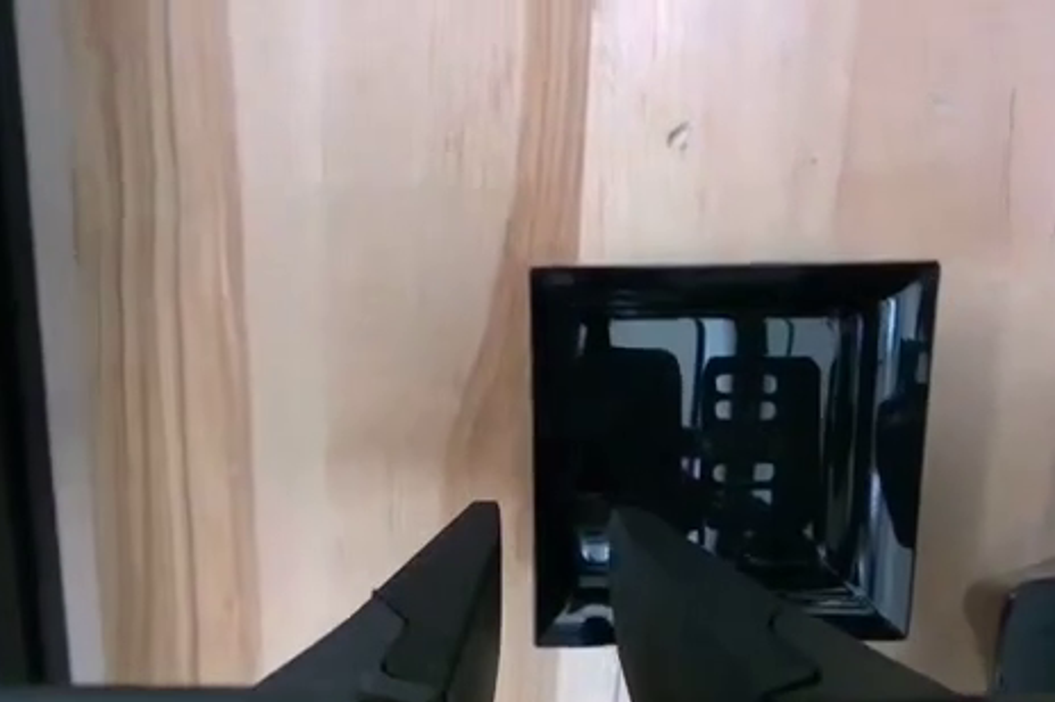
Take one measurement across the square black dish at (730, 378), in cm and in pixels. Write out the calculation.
Physical size ~ 6.2 cm
Edges: (535, 456), (921, 450)
Size in the image = sqrt((921 - 535)**2 + (456 - 450)**2) = 386 px
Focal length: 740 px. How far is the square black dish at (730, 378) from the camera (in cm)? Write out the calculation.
Depth = focal length * physical size / size in the image = 740 * 6.2 / 386 = 11.9 cm
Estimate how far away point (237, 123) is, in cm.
12.4
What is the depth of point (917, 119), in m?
0.12
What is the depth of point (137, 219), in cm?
12.7
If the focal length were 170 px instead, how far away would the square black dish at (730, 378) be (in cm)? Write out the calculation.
Depth = focal length * physical size / size in the image = 170 * 6.2 / 386 = 2.7 cm
